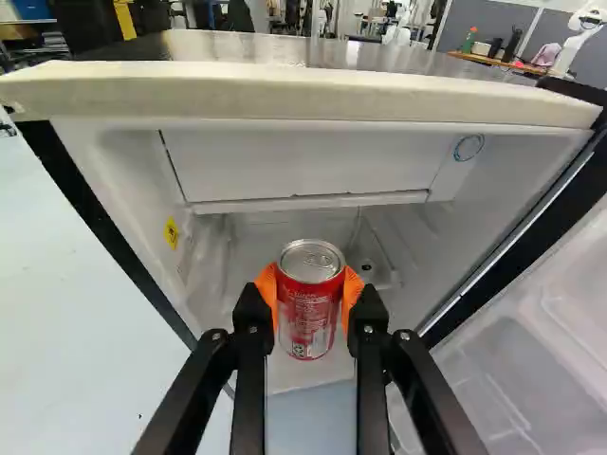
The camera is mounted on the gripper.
From the viewpoint of this shot, is point (434, 377) under 4 centimetres away? Yes or no?
no
What is the distance between the camera and point (61, 233)? No need to be exact. Say it as you would aloud.
one hundred four centimetres
Along the viewing direction, how far away is the silver lid at (312, 260)? No need to be exact. Say it as you would aloud.
eighteen centimetres
Give me the depth of point (145, 25). No need to be exact. Say it as you would aloud.
three hundred two centimetres
Quick one: depth of point (561, 93)? No need to be exact. Say it as you would aloud.
twenty centimetres
What depth does the camera see point (107, 443) at? No need to be exact. Say it as you would aloud.
fifty-five centimetres
